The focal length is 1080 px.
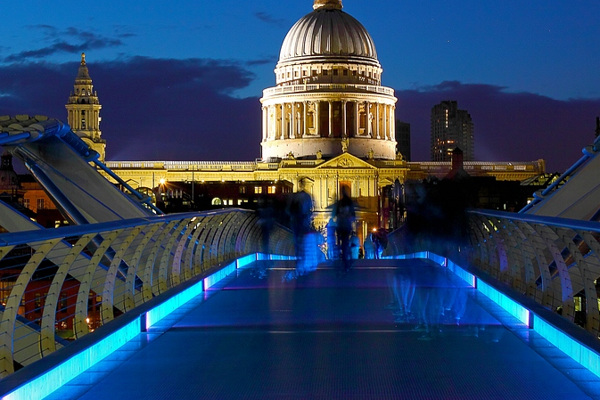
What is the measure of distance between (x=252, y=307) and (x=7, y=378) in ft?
21.6

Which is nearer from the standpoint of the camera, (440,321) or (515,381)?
(515,381)

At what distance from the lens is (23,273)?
289 inches

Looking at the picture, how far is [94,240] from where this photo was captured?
11957mm

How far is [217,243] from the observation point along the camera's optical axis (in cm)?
2109

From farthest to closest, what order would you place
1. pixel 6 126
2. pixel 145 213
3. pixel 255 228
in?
pixel 255 228 → pixel 145 213 → pixel 6 126

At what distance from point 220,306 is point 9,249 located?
22.6ft

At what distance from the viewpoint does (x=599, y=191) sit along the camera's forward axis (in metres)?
18.3

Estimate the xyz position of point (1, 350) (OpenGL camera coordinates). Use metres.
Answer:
(-2.01, -1.02, -7.34)

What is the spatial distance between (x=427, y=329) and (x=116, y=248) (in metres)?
3.25

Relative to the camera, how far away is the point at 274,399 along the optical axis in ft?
23.6

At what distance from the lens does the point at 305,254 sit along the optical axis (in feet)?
84.3

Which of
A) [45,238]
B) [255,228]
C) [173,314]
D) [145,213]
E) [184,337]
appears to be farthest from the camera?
[255,228]

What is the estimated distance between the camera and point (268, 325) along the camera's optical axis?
1131 centimetres

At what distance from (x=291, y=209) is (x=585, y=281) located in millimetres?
17969

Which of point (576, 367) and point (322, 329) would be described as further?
point (322, 329)

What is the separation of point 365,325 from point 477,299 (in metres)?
3.22

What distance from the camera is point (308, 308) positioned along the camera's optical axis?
13.1 m

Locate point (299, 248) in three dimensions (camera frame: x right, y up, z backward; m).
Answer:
(-0.02, -1.17, -25.78)

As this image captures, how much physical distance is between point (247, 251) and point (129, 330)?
16.5m

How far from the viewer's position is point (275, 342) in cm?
997

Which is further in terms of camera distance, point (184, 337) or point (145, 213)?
point (145, 213)

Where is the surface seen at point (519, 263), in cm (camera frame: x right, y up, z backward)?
(290, -84, -1418)
